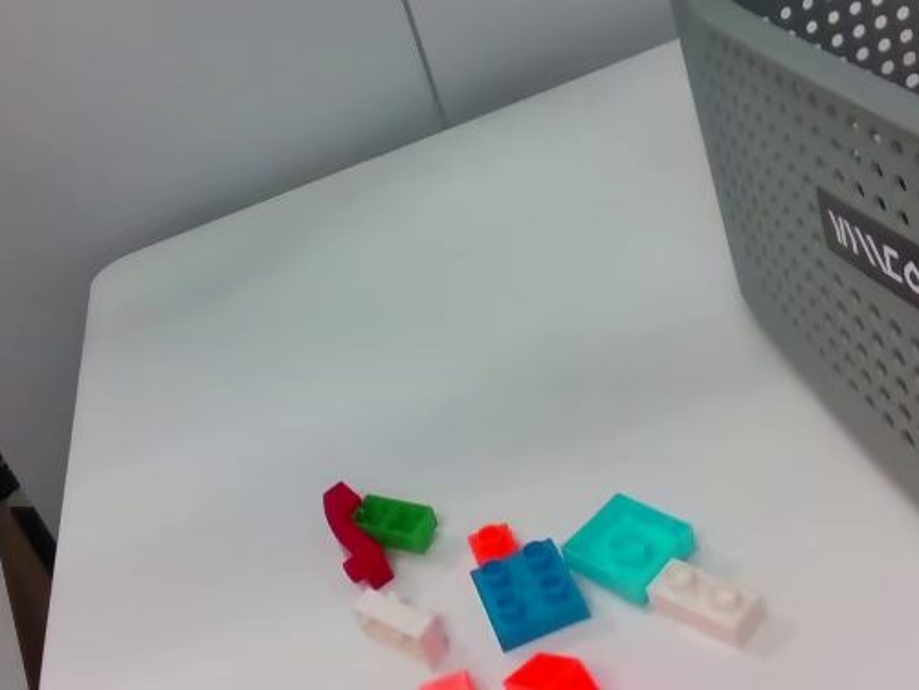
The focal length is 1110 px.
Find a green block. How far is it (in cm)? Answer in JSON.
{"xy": [630, 542], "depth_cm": 37.9}
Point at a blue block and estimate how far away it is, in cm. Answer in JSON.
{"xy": [527, 589], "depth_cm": 37.7}
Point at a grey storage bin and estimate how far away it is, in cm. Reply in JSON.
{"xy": [837, 111], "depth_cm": 30.0}
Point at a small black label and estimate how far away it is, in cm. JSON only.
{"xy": [897, 263], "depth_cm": 30.3}
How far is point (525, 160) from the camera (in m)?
0.68
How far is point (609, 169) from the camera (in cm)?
63.0
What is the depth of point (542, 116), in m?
0.73
